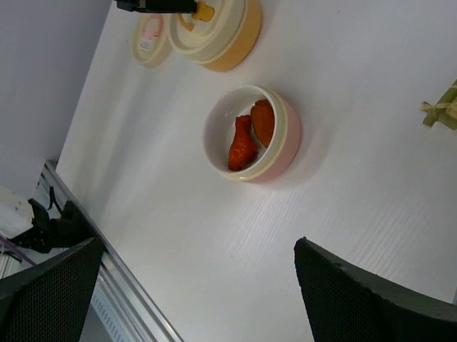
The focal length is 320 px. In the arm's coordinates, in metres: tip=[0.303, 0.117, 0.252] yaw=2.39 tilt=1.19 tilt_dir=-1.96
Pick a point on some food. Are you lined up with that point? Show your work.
Food: pixel (242, 151)
Spot straight below the gripper: (353, 250)
Gap right in the picture ≈ -0.106 m
Gap up in the picture ≈ 0.118 m
Picture right, in the arm's axes = (cos(yaw), sin(yaw)) = (cos(2.39), sin(2.39)) = (-0.731, 0.683)
Picture up, in the arm's axes = (-sin(yaw), cos(yaw)) = (-0.683, -0.731)
Move = gap right × picture right + gap up × picture up = -0.106 × (-0.731, 0.683) + 0.118 × (-0.683, -0.731) = (-0.003, -0.159) m
Target = tip + move = (0.303, 0.117) + (-0.003, -0.159) = (0.300, -0.042) m
Distance to move = √((-0.003)² + (-0.159)²) = 0.159 m
Lined up (within 0.02 m)? 0.159 ≥ 0.02, so no
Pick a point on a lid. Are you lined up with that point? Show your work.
Lid: pixel (200, 34)
Spot straight below the gripper: (353, 250)
Gap right in the picture ≈ -0.146 m
Gap up in the picture ≈ 0.277 m
Picture right, in the arm's axes = (cos(yaw), sin(yaw)) = (cos(2.39), sin(2.39)) = (-0.731, 0.683)
Picture up, in the arm's axes = (-sin(yaw), cos(yaw)) = (-0.683, -0.731)
Move = gap right × picture right + gap up × picture up = -0.146 × (-0.731, 0.683) + 0.277 × (-0.683, -0.731) = (-0.082, -0.302) m
Target = tip + move = (0.303, 0.117) + (-0.082, -0.302) = (0.221, -0.185) m
Distance to move = √((-0.082)² + (-0.302)²) = 0.313 m
Lined up (within 0.02 m)? 0.313 ≥ 0.02, so no
